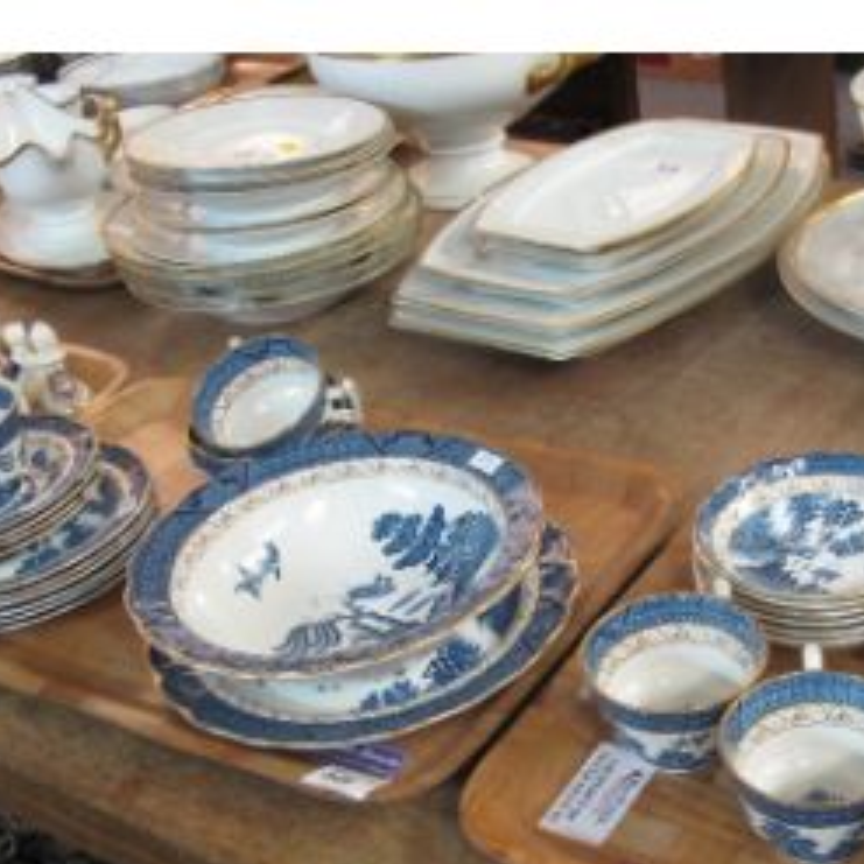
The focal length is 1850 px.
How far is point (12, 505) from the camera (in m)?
1.05
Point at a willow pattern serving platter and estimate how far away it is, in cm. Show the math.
Position in the image: (386, 701)
Opposite edges: (190, 722), (564, 624)
Span in pixels = √((564 - 190)² + (722 - 624)²) = 387 px
Actual span ≈ 19.8 cm
Depth = focal length × actual span / span in pixels = 1850 × 19.8 / 387 = 94.7 cm
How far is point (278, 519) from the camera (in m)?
1.02
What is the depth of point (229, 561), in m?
0.99
